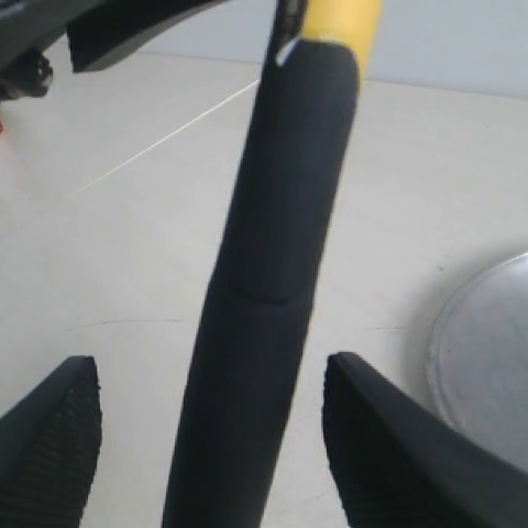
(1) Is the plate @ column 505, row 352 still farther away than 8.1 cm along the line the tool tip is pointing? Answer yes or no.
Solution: yes
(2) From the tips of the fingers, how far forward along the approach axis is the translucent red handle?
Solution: translucent red handle not visible
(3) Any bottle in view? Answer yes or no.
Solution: no
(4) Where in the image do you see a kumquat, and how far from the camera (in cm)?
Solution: no kumquat in this image
